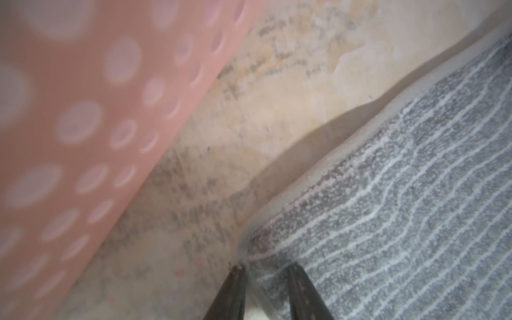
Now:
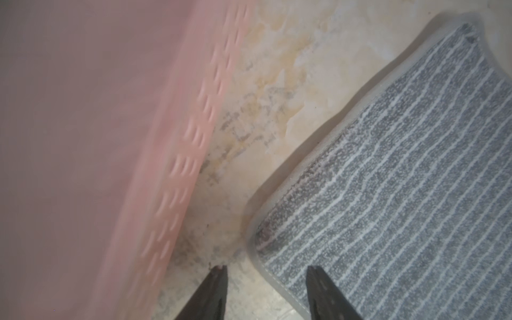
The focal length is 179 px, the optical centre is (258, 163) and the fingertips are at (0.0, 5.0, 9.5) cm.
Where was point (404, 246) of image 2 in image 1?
[429, 283]
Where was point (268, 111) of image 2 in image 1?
[322, 35]
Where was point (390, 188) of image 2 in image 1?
[424, 208]
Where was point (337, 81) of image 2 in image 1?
[411, 31]
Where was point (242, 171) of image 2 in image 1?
[270, 96]
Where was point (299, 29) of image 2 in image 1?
out of view
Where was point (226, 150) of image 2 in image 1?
[257, 62]
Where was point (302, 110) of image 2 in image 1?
[362, 49]
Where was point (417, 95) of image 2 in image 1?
[474, 96]
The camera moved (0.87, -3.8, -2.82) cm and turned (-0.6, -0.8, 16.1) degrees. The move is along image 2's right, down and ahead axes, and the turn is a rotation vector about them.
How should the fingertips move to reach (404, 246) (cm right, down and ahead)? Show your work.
Match in image 1: (429, 283)
Lens distortion: small
Corrected for the turn = (429, 283) rotated by (0.6, 0.8, -16.1) degrees = (460, 229)
Disparity in x = 460 - 404 = 56 px
Pixels from centre = 460 - 258 = 202 px
Depth = (focal length * move right - pixels from centre * move ahead) / disparity = (179 * 0.87 - 202 * (-2.82)) / 56 = (155.73 - (-569.64)) / 56 = 725.37 / 56 = 13.0 cm
Right of the camera ~ 10.6 cm
Down from the camera ~ 5.7 cm
Offset = (right, down, depth) - fingertips = (10.6, 5.7, 13.0) - (0.0, 5.0, 9.5) = (10.6, 0.7, 3.5) cm
Between the fingers? no
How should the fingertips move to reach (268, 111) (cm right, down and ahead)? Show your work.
Match in image 1: (322, 35)
Lens distortion: small
Corrected for the turn = (322, 35) rotated by (0.6, 0.8, -16.1) degrees = (287, 18)
Disparity in y = 18 - 111 = -93 px
Pixels from centre = 18 - 163 = -145 px
Depth = (focal length * move down - pixels from centre * move ahead) / disparity = (179 * (-3.8) - (-145) * (-2.82)) / (-93) = (-680.2 - 408.9) / (-93) = -1089.1 / (-93) = 11.7 cm
Right of the camera ~ 0.7 cm
Down from the camera ~ -3.2 cm
Offset = (right, down, depth) - fingertips = (0.7, -3.2, 11.7) - (0.0, 5.0, 9.5) = (0.7, -8.2, 2.2) cm
Between the fingers? no
